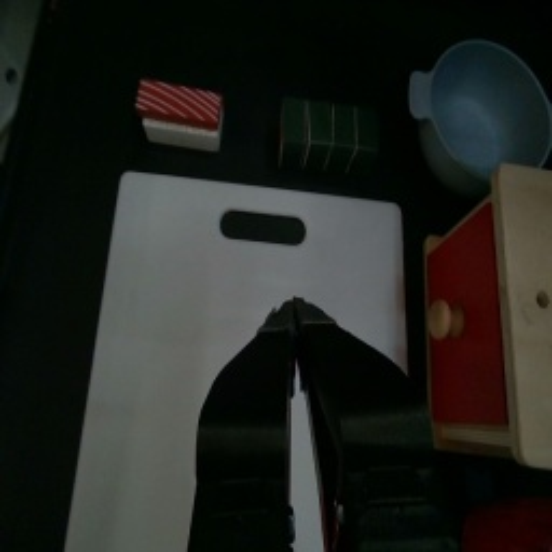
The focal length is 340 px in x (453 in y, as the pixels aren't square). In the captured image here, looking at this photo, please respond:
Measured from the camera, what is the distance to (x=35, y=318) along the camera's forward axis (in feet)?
0.91

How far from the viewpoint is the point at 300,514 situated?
0.865ft

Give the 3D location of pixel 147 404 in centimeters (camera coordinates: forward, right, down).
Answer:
(27.1, -10.1, 7.7)

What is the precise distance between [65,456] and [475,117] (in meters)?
0.47

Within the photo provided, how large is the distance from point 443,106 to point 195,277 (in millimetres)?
298

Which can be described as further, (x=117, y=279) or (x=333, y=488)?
(x=117, y=279)

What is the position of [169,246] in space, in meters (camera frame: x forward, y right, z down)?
(0.302, -0.093, -0.020)

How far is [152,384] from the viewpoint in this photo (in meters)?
0.28

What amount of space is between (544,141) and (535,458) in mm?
251

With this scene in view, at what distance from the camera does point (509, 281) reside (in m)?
0.22

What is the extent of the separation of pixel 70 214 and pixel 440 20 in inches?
17.16

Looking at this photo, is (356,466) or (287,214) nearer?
(356,466)

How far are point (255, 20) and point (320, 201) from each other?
0.573 feet

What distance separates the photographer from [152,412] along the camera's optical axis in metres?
0.27

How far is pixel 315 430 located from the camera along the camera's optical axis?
0.11 meters

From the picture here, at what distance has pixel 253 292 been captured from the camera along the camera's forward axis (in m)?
0.30

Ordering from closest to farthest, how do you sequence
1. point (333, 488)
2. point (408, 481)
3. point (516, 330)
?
point (408, 481) < point (333, 488) < point (516, 330)

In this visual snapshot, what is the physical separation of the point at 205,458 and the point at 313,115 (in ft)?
0.97

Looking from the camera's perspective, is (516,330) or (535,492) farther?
(535,492)

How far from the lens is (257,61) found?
0.36 metres

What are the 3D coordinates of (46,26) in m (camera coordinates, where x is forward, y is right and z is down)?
(0.339, -0.230, -0.190)

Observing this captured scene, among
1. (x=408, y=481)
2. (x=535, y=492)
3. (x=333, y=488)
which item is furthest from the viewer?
(x=535, y=492)

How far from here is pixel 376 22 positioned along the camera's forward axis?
38.5cm
